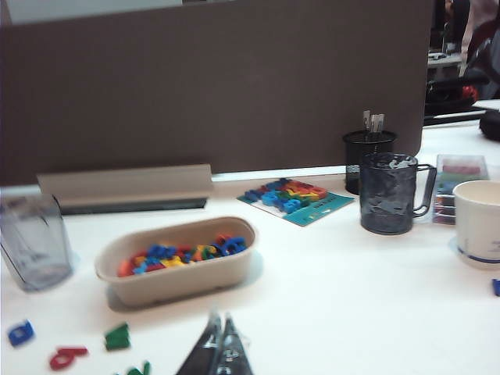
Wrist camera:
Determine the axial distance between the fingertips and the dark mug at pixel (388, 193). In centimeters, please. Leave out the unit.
34.3

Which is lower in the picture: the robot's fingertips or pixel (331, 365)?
pixel (331, 365)

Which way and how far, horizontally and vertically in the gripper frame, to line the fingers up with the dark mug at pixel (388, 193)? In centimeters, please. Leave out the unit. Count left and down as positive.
-18.1, 17.5

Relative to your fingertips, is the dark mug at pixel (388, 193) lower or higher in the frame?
higher

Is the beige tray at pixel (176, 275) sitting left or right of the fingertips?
left

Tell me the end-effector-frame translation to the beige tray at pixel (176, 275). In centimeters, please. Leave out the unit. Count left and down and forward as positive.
8.0, 20.2, 21.4

